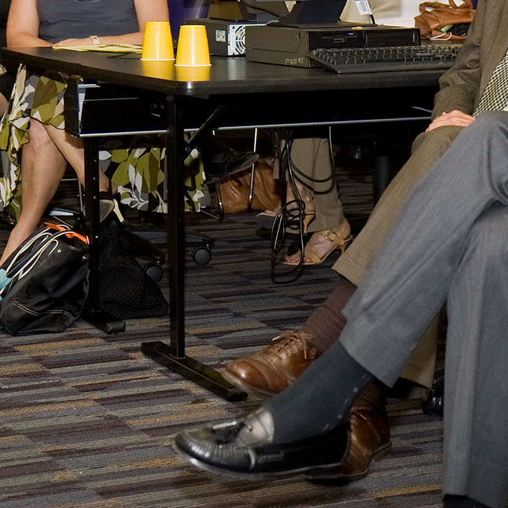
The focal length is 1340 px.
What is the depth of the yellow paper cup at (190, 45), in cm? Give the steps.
Edge pixels: (192, 24), (192, 66)
Real size ≈ 9.9 cm
Apparent size = 66 - 24 = 42 px
Depth = focal length · real size / apparent size = 1340 · 9.9 / 42 = 315.9 cm
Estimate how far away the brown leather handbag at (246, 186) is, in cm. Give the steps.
Edge pixels: (219, 195), (279, 195)
Real size ≈ 23.0 cm
Apparent size = 279 - 219 = 60 px
Depth = focal length · real size / apparent size = 1340 · 23.0 / 60 = 513.7 cm
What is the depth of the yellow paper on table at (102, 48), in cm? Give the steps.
Edge pixels: (51, 46), (142, 49)
Real size ≈ 24.3 cm
Apparent size = √((142 - 51)² + (49 - 46)²) = 91 px
Depth = focal length · real size / apparent size = 1340 · 24.3 / 91 = 357.8 cm
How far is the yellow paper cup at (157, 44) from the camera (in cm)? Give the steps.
Edge pixels: (157, 21), (157, 61)
Real size ≈ 10.1 cm
Apparent size = 61 - 21 = 40 px
Depth = focal length · real size / apparent size = 1340 · 10.1 / 40 = 338.4 cm
